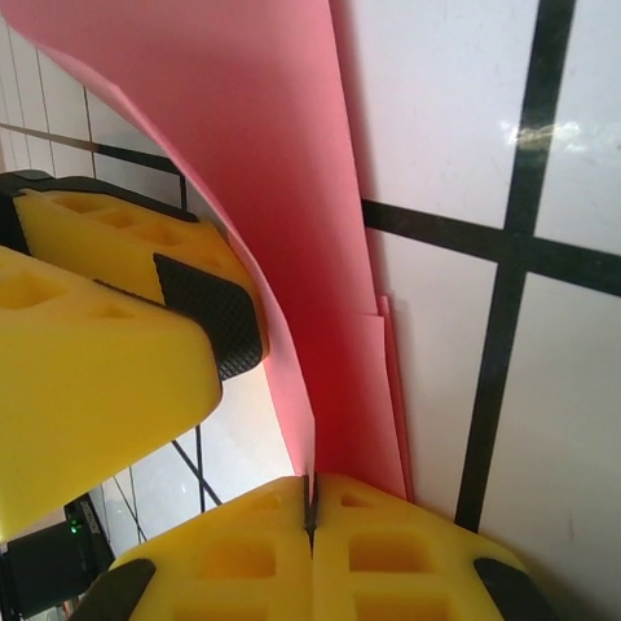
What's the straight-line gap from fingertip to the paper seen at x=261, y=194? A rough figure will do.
About 0.06 meters.
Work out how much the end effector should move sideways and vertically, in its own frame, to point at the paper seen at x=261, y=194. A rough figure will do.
Left by 0.01 meters and up by 0.05 meters.
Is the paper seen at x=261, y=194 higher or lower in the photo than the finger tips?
Higher.
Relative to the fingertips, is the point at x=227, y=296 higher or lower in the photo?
Higher.
